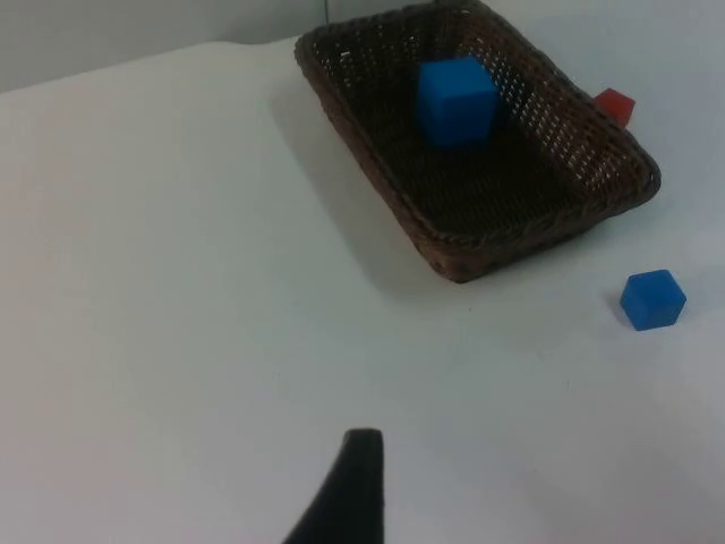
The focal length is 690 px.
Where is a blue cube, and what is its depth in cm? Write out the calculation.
Pixel: (458, 101)
Edge pixels: (452, 59), (462, 145)
Span in the image = √((462 - 452)² + (145 - 59)²) = 87 px
Physical span ≈ 7.1 cm
Distance from the camera = focal length · physical span / span in the image = 690 · 7.1 / 87 = 56.3 cm
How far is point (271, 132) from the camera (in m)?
0.636
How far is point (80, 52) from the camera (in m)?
0.684
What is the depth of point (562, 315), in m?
0.500
